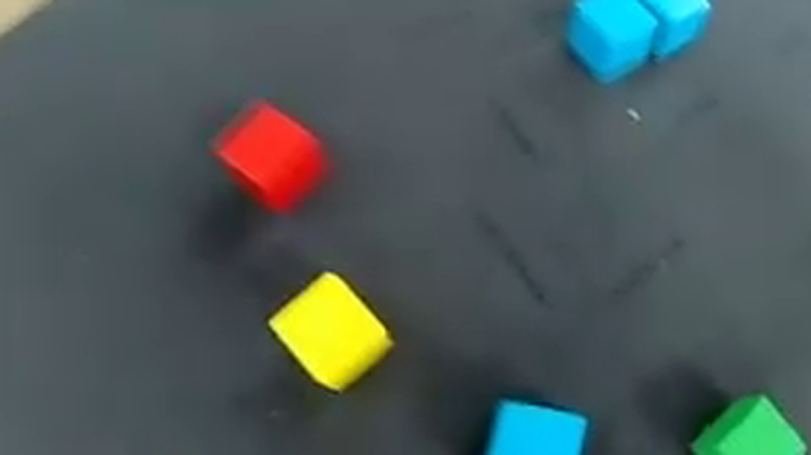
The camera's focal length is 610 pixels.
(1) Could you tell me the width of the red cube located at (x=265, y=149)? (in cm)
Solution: Roughly 4.3 centimetres
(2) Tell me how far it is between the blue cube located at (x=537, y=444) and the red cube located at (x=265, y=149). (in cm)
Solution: Roughly 15.9 centimetres
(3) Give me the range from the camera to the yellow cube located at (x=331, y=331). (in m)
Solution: Roughly 0.221 metres
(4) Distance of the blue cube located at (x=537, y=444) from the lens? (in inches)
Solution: Roughly 8.0 inches
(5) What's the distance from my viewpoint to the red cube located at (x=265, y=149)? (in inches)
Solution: Roughly 9.7 inches
